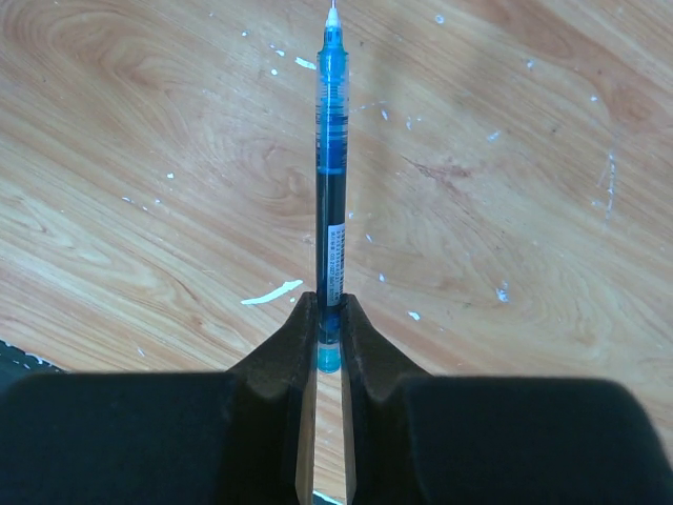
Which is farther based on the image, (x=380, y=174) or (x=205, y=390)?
(x=380, y=174)

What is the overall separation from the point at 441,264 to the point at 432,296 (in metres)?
0.017

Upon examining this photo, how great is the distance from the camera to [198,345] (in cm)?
22.0

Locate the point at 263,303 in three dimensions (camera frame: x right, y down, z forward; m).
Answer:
(-0.035, 0.027, 0.207)

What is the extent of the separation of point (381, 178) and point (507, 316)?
93 mm

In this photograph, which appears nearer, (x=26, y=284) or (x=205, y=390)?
(x=205, y=390)

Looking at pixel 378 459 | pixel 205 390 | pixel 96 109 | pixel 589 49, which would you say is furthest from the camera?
pixel 96 109

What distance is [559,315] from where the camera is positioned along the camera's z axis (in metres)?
0.197

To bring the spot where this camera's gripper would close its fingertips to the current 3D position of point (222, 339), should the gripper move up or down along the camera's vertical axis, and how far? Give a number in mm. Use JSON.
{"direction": "down", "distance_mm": 28}

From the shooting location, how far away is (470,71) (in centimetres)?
16.1

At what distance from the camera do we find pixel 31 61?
17.2 centimetres

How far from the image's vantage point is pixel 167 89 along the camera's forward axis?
0.172 meters

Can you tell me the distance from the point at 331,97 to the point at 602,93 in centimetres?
11.7

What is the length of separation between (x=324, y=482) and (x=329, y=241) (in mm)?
189

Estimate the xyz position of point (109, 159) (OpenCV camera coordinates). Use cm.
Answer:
(-10.2, -4.1, 18.5)

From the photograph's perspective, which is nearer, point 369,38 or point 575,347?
point 369,38

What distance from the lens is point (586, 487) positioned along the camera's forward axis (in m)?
0.029

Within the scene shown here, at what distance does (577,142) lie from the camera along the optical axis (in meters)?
0.167

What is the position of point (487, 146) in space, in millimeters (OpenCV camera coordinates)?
(65, -43, 171)

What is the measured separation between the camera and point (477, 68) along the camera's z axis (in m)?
0.160

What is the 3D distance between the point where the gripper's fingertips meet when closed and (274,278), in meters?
0.057

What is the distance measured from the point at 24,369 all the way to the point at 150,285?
0.105 meters

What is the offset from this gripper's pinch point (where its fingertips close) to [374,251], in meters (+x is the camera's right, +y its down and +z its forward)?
(0.026, -0.019, 0.043)

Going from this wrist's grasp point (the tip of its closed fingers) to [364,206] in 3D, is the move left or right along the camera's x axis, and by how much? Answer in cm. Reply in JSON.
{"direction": "right", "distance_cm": 2.0}

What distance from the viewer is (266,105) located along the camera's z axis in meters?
0.172

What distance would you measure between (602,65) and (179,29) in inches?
6.58

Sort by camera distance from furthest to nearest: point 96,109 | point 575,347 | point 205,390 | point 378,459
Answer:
point 575,347
point 96,109
point 378,459
point 205,390
